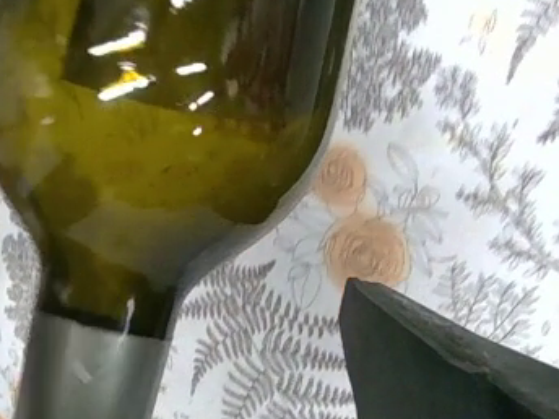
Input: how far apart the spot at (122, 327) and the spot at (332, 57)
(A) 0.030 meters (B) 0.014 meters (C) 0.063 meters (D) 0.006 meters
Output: C
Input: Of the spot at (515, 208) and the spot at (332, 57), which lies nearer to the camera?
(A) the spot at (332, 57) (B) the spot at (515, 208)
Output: A
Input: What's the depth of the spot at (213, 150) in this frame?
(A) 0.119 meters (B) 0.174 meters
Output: A
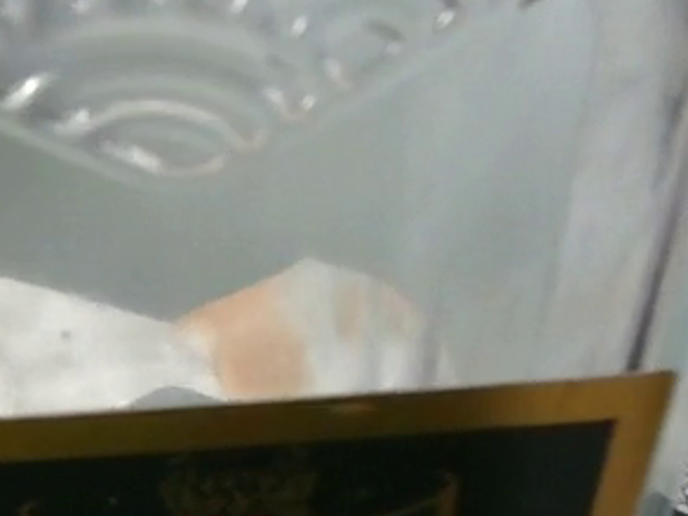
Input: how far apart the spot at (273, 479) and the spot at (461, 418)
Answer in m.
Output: 0.013 meters
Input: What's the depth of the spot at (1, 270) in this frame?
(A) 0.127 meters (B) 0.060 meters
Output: B
